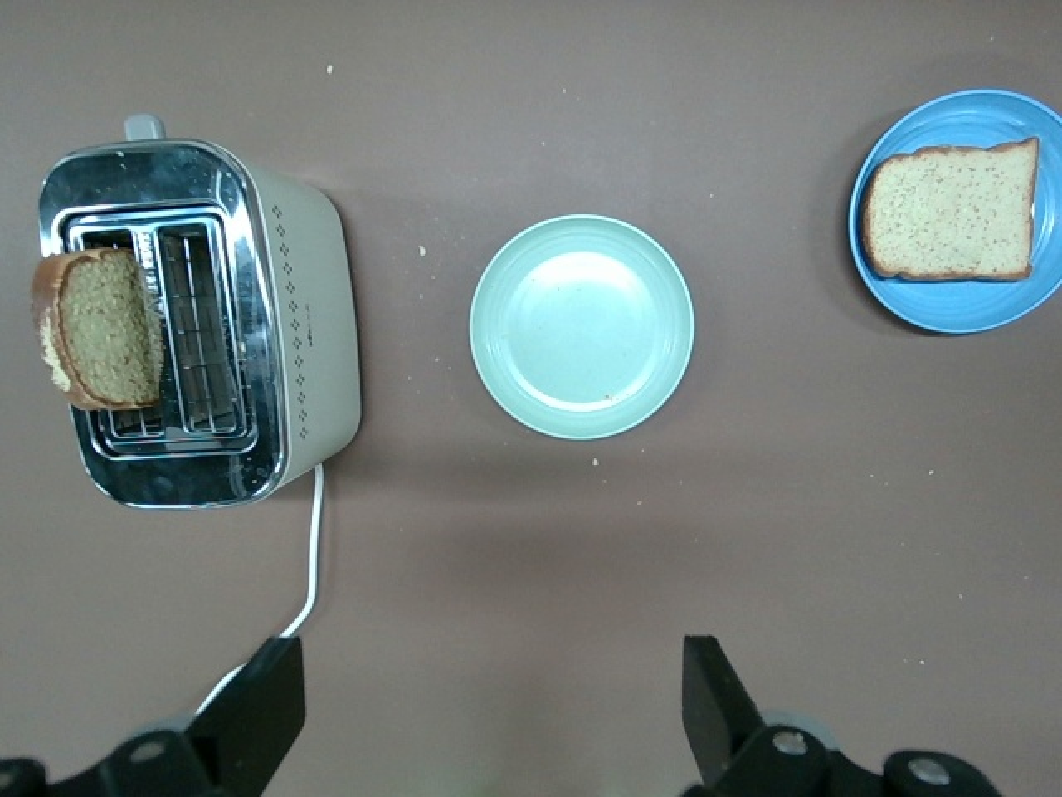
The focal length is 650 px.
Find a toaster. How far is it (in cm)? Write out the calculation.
Pixel: (238, 244)
Endpoints: (174, 140), (239, 503)
Span in pixels = √((239 - 174)² + (503 - 140)²) = 369 px
Physical span ≈ 24.3 cm
Distance = focal length × physical span / span in pixels = 650 × 24.3 / 369 = 42.8 cm
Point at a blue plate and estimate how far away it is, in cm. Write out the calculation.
Pixel: (986, 117)
Endpoints: (954, 93), (954, 332)
Span in pixels = 332 - 93 = 239 px
Physical span ≈ 20.0 cm
Distance = focal length × physical span / span in pixels = 650 × 20.0 / 239 = 54.4 cm
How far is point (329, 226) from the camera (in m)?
0.548
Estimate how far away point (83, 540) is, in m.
0.656
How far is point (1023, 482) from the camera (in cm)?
59.6
